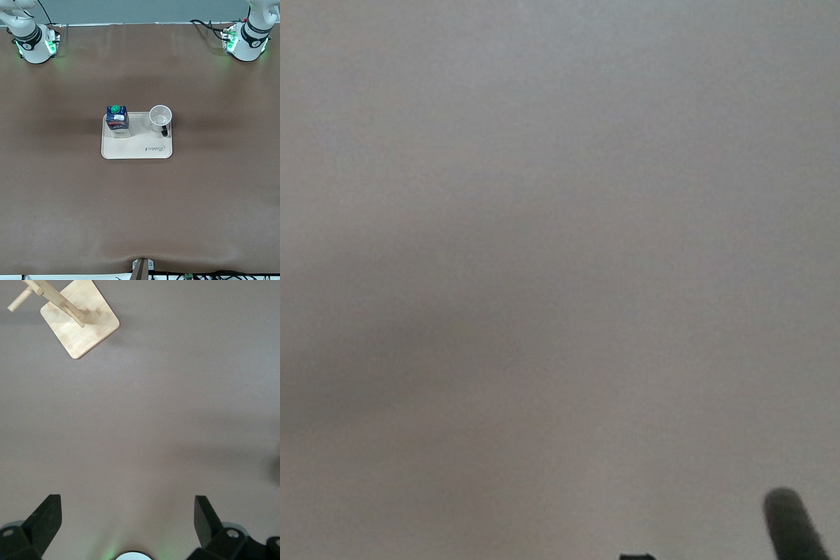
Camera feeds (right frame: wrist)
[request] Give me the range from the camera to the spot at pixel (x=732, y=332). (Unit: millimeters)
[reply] Around 657 mm.
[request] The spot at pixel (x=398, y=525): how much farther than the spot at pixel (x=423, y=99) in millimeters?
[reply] Around 94 mm.
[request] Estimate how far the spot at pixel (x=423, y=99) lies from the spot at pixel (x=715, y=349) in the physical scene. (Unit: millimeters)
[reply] Around 340 mm.
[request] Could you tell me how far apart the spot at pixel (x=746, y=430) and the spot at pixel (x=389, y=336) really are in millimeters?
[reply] Around 346 mm.
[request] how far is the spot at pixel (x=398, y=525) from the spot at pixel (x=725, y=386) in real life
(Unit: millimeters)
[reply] Around 343 mm.
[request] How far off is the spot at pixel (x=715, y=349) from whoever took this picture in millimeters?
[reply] Around 660 mm.
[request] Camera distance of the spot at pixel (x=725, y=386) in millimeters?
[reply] Around 670 mm.
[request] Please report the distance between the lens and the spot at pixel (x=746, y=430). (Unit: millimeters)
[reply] Around 683 mm.
